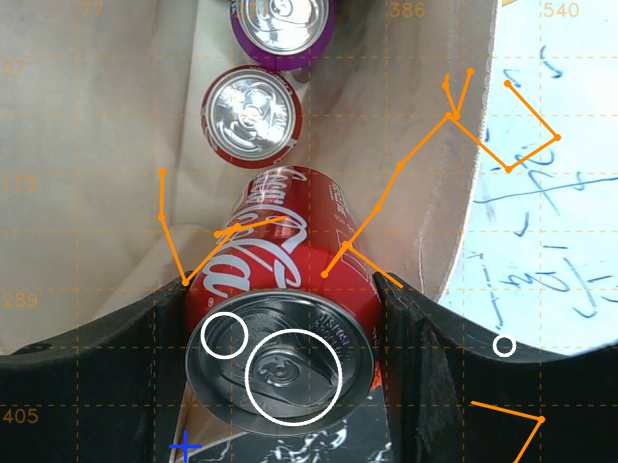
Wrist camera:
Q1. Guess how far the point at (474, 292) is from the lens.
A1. approximately 34.2 cm

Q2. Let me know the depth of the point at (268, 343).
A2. approximately 10.5 cm

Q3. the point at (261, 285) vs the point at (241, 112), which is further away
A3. the point at (241, 112)

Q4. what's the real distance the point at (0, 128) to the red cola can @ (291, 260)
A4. approximately 16.3 cm

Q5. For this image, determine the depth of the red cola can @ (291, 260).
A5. approximately 10.7 cm

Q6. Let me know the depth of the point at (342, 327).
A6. approximately 10.4 cm

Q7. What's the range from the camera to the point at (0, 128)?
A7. approximately 17.3 cm

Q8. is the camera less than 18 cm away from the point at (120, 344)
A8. yep

